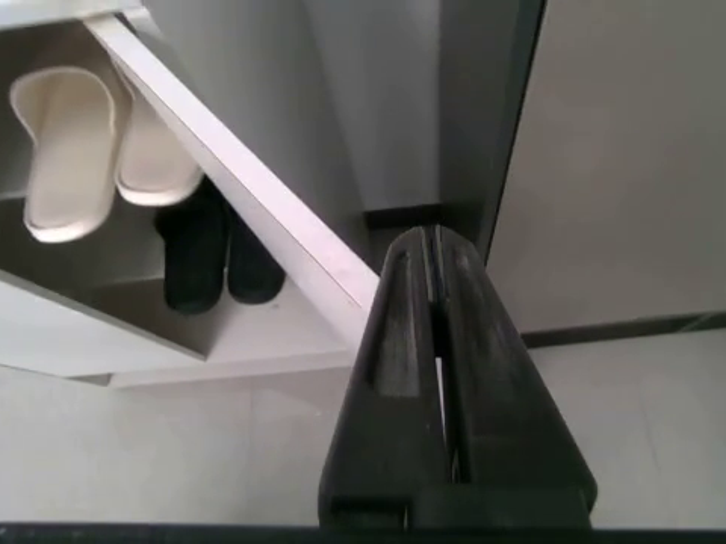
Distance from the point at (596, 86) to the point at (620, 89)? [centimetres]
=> 1.6 cm
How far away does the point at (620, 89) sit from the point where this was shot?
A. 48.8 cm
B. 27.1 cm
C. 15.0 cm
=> B.
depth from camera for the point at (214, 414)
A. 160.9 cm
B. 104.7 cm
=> B.
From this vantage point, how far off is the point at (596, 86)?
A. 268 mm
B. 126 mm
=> A.
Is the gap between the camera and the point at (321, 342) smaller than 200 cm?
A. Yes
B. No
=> A.
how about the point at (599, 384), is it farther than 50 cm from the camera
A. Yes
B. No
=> A.
